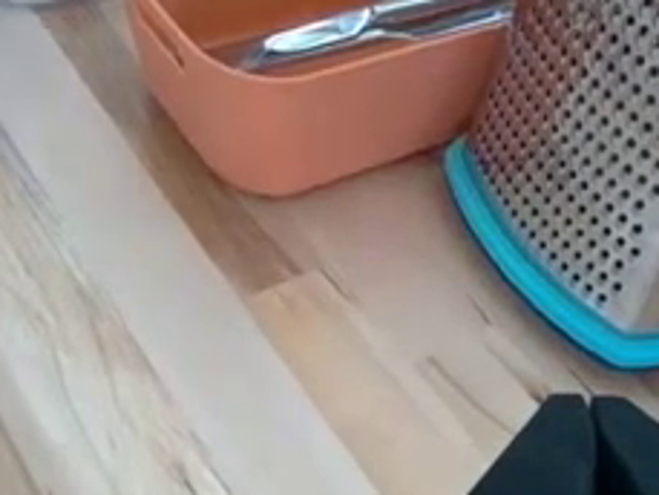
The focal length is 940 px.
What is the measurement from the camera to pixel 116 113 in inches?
18.81

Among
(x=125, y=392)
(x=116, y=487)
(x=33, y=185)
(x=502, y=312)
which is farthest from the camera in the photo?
(x=33, y=185)

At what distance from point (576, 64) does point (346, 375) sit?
0.151m

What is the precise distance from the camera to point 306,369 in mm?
379

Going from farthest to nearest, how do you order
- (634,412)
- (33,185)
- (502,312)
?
(33,185), (502,312), (634,412)

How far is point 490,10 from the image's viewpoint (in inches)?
18.06

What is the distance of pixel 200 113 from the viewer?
0.418 meters

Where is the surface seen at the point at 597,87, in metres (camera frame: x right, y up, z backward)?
(0.100, 0.060, -0.339)

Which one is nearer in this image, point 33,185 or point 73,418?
point 73,418

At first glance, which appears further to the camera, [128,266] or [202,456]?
[128,266]

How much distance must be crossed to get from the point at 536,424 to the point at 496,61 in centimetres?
33.2

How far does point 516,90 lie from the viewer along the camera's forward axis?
387 mm

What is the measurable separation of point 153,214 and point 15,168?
0.214ft

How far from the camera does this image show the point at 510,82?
0.391 meters

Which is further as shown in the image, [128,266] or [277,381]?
[128,266]

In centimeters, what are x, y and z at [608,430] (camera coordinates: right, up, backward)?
(2.7, -1.8, -8.9)

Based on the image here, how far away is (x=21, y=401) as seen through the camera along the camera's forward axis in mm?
362

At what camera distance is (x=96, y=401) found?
14.30 inches

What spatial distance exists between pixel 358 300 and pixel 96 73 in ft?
0.625

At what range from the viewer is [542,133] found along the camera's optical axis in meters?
0.373

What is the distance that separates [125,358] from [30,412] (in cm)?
3.8

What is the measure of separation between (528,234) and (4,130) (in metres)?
0.245

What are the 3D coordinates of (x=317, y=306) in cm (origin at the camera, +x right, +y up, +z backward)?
(-0.3, -2.5, -40.1)
